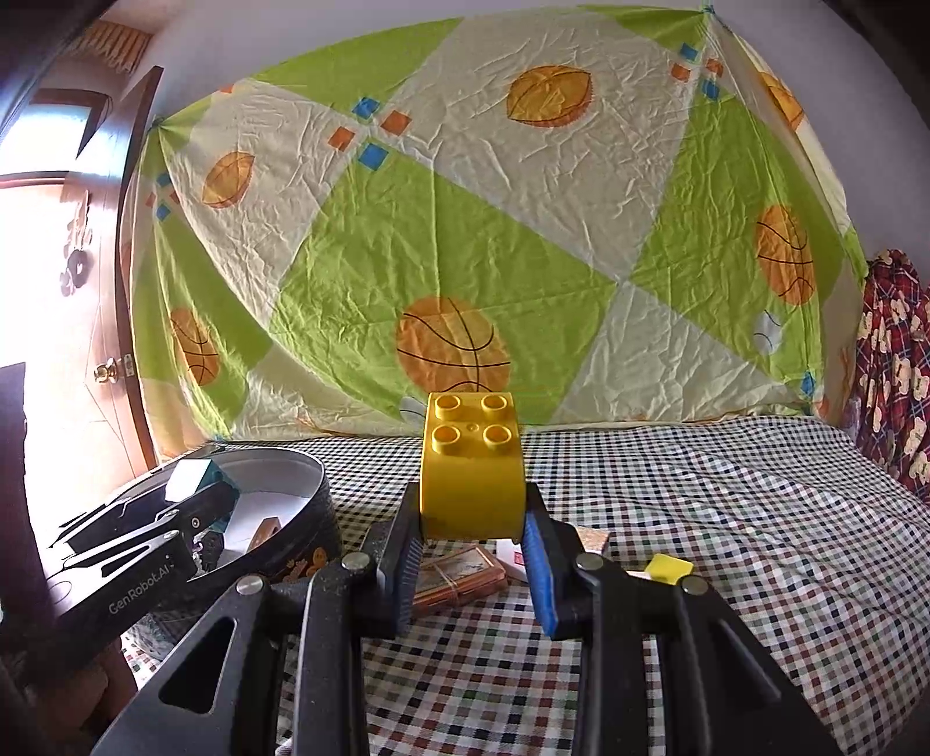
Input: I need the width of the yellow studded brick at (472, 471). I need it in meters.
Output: 0.031 m
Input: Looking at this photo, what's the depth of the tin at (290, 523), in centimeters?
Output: 20.8 cm
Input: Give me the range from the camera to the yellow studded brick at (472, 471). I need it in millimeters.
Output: 105 mm
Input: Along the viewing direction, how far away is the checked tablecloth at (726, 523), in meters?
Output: 0.244 m
